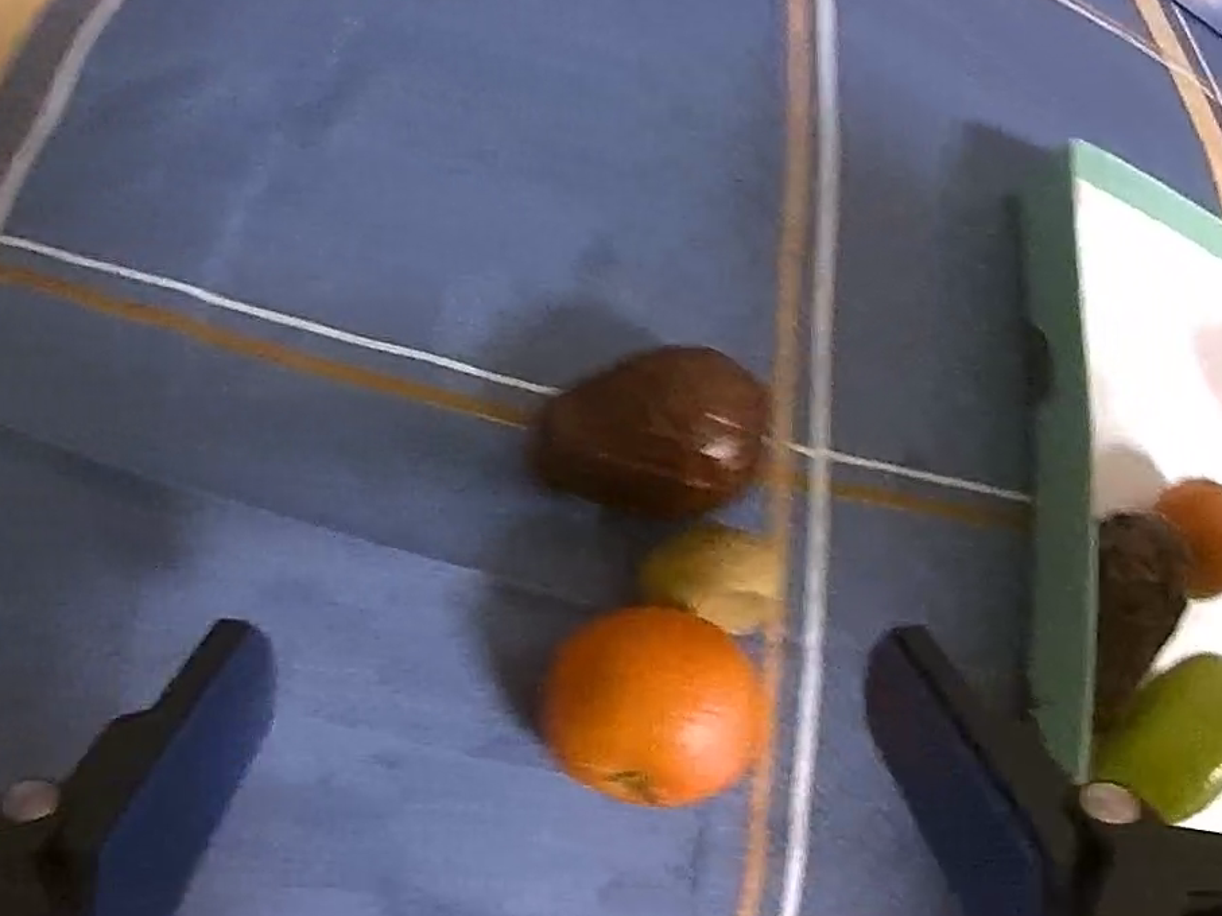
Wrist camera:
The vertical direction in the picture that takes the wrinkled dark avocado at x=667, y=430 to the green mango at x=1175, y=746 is down.
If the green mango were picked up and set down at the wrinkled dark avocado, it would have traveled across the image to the left.
